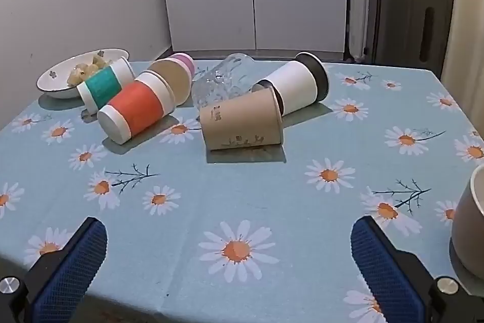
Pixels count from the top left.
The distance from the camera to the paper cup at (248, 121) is 34.0 centimeters.
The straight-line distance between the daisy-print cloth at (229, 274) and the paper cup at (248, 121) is 16.6 centimeters.
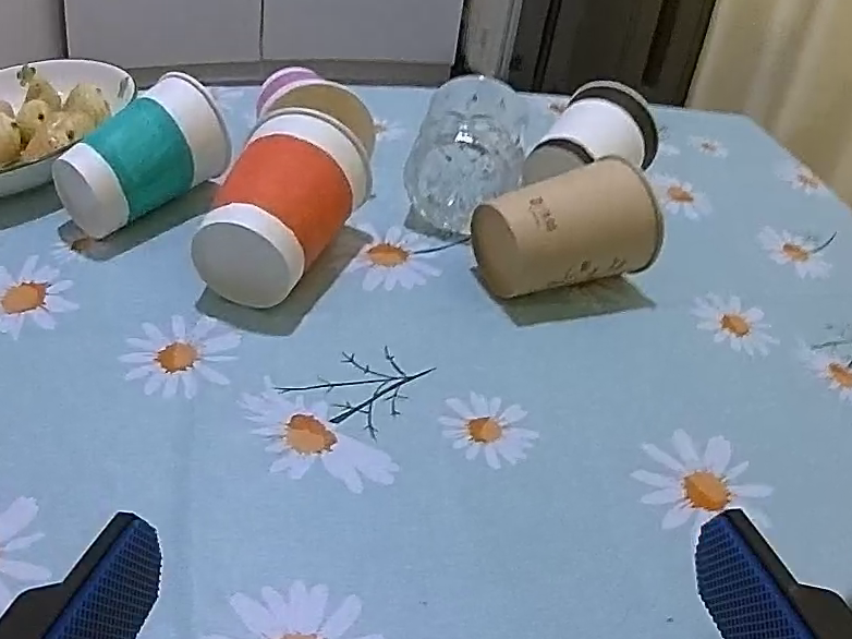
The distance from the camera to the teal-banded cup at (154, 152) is 34.4 centimeters.
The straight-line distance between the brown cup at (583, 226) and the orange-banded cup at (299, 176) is 14.5 centimeters.
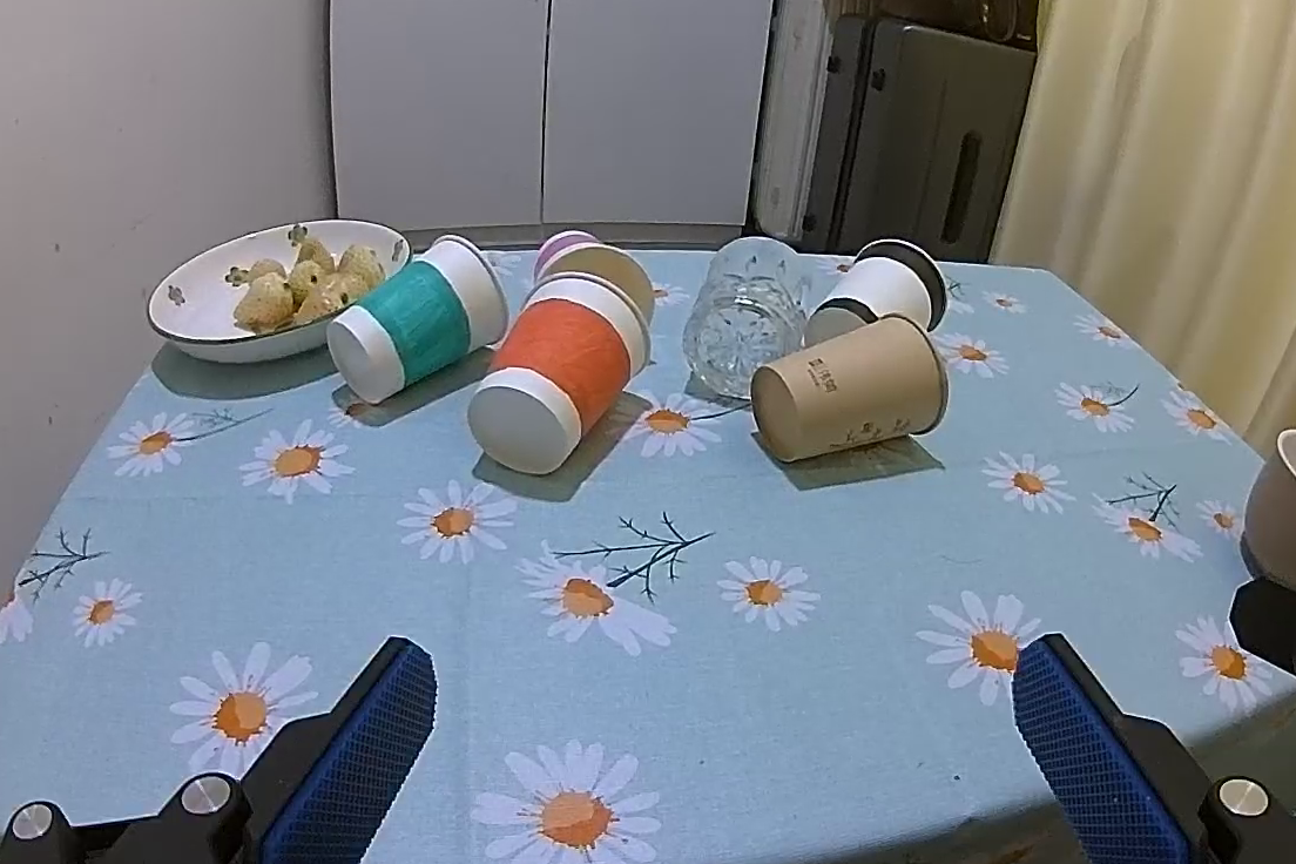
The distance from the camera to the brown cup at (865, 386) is 36.1 centimeters.
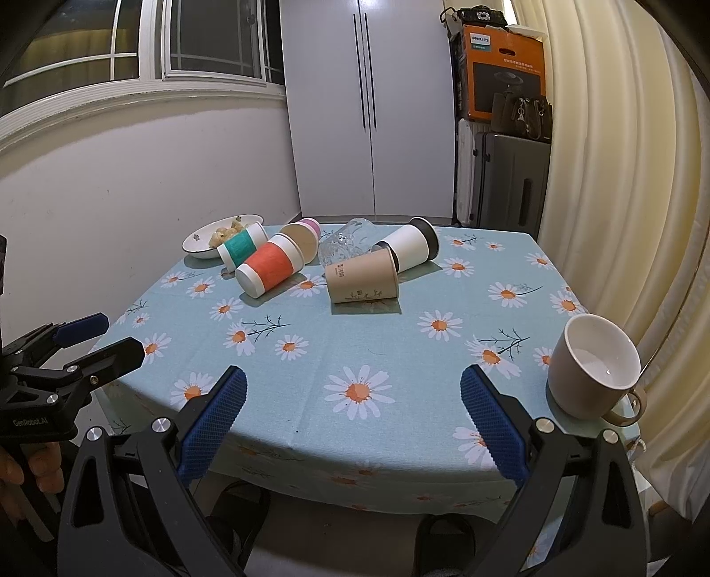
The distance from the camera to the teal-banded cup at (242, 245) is 45.2 centimeters.
